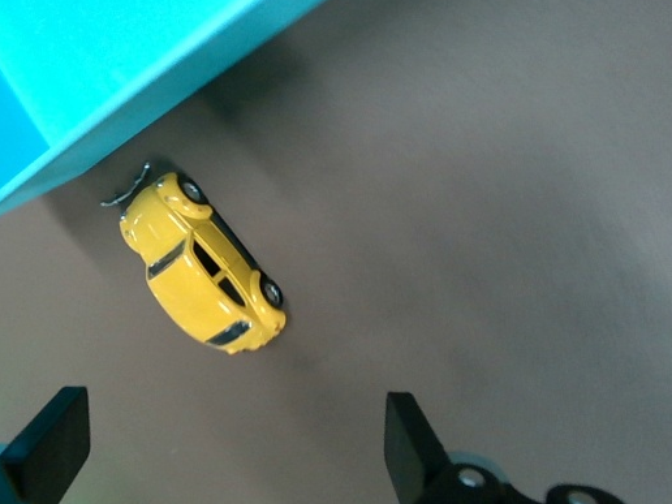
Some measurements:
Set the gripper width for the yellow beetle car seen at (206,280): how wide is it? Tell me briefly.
roughly 5 cm
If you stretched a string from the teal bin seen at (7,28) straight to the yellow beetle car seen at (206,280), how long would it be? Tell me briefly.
18 cm
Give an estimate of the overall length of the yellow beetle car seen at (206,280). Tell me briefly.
Roughly 11 cm at its longest.
